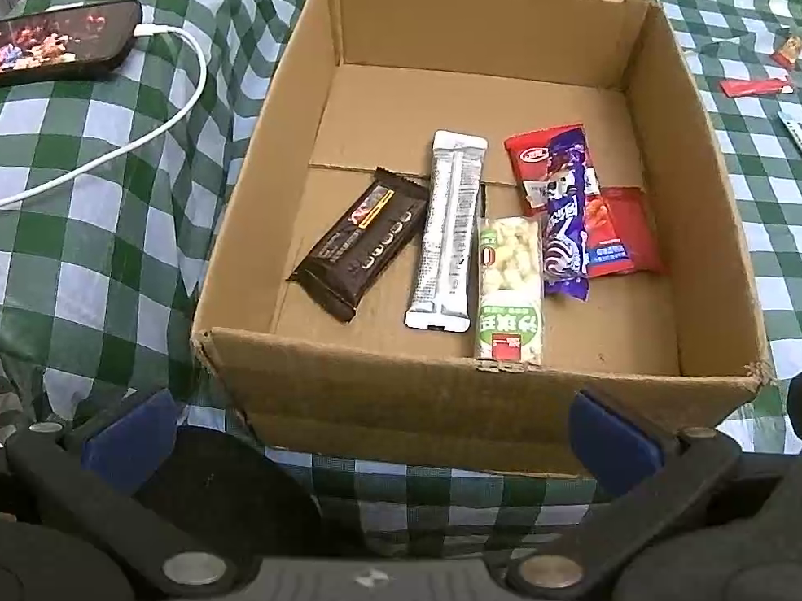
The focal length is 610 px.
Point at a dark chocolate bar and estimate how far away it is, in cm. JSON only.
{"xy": [365, 244], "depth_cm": 39.4}
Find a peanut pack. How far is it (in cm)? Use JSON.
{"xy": [510, 289], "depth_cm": 35.7}
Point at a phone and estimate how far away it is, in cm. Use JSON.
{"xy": [40, 49], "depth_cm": 34.7}
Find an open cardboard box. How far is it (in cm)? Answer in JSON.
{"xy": [475, 411], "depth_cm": 28.1}
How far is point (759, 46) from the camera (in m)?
0.573
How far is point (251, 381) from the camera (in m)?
0.290
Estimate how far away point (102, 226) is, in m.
0.316
